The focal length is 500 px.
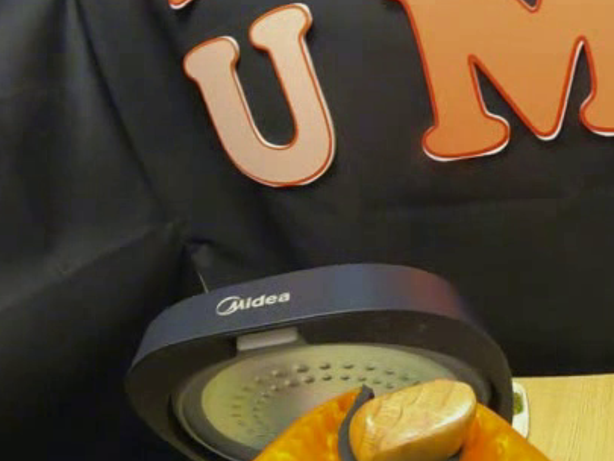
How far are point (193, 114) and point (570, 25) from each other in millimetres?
726

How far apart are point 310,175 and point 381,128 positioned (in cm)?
17.5

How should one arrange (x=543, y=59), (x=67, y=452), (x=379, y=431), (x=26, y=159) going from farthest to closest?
(x=26, y=159), (x=67, y=452), (x=543, y=59), (x=379, y=431)

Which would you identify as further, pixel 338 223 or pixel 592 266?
pixel 338 223

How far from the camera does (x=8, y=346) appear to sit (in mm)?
726

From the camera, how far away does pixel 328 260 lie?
0.89 metres

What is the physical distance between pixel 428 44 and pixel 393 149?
181 mm

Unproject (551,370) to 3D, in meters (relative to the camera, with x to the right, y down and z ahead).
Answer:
(0.377, 0.269, 0.683)

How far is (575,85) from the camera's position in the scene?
1.602 ft

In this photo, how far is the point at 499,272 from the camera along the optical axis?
66.6cm

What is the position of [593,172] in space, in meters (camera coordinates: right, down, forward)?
(0.353, -0.075, 0.524)

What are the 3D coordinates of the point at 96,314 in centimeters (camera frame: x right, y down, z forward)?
(-41.9, 19.5, 88.6)

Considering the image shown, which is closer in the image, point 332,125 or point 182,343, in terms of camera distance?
point 182,343

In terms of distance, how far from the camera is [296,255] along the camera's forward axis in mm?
955

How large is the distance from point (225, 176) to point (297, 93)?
317 mm

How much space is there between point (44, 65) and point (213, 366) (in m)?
0.94

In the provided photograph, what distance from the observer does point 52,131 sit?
34.98 inches

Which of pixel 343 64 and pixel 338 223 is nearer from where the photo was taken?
pixel 343 64

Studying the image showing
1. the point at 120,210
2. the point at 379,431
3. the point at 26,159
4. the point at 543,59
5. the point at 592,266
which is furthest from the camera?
the point at 120,210

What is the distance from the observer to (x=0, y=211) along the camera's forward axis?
77.6cm

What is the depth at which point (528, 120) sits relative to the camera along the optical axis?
541 mm

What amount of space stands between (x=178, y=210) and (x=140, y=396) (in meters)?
0.83

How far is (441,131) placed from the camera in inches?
24.29
